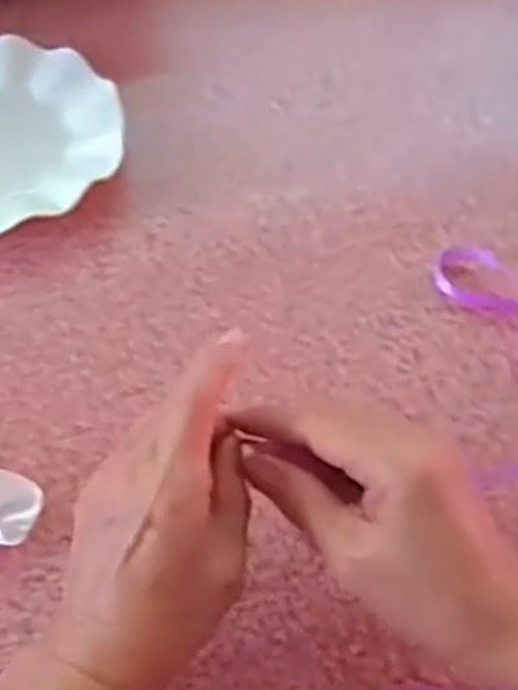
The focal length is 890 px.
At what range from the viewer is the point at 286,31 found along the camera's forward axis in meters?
0.703

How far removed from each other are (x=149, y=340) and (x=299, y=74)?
262 millimetres

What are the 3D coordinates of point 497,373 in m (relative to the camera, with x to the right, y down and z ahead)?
(0.132, 0.016, 0.530)

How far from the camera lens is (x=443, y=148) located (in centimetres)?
63.4

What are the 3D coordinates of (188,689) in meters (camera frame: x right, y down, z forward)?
(-0.033, 0.159, 0.411)

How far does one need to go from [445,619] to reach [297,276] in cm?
25.3

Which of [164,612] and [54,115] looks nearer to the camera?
[164,612]

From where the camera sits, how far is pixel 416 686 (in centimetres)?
42.7

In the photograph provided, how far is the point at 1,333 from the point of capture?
51.1 cm

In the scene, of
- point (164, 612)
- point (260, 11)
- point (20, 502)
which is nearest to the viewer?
point (164, 612)

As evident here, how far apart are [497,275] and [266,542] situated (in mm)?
225

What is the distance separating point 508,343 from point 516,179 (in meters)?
0.138

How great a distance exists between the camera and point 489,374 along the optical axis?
53.0 centimetres

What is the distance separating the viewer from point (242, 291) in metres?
0.548

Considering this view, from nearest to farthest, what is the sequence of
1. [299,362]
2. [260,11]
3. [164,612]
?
[164,612], [299,362], [260,11]

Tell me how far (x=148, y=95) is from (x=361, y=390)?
27.8 cm

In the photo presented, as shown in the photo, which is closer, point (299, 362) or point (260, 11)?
point (299, 362)

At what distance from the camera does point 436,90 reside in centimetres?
66.5

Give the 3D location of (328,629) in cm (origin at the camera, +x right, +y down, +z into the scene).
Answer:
(3.2, 13.6, 43.7)

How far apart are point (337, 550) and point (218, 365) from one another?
90mm

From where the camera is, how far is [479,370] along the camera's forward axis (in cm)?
53.1

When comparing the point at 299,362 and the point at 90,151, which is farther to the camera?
the point at 90,151

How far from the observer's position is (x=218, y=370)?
0.378 meters
